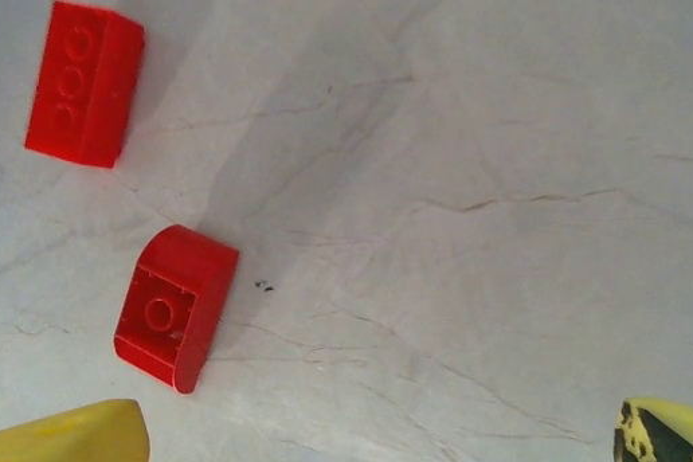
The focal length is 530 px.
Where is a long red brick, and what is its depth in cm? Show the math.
Location: (83, 82)
Edge pixels: (70, 162), (102, 8)
Apparent size = √((102 − 70)² + (162 − 8)²) = 157 px
Real size ≈ 6.4 cm
Distance from the camera = focal length × real size / apparent size = 530 × 6.4 / 157 = 21.6 cm
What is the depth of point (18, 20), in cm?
25.4
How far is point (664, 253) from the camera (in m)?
0.172
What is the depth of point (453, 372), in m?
0.193
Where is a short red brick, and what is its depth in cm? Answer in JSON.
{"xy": [177, 308], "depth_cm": 20.2}
